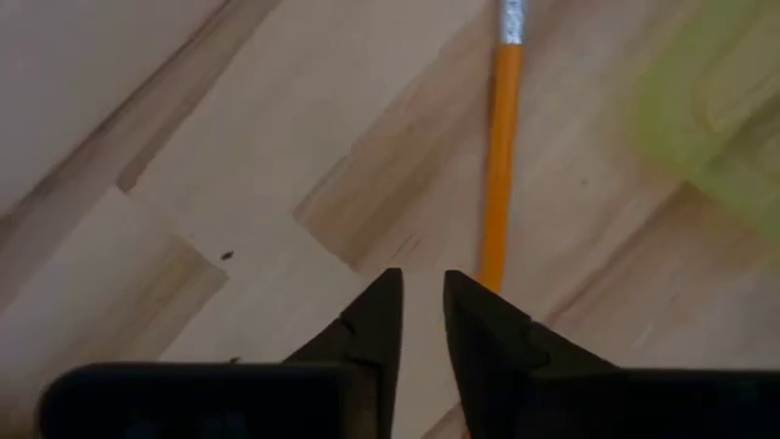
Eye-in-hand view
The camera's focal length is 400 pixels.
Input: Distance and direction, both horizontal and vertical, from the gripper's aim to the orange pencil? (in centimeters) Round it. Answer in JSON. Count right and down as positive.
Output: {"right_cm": 3, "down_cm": -6}
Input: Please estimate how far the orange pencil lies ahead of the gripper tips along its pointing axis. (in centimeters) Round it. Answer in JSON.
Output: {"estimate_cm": 4}
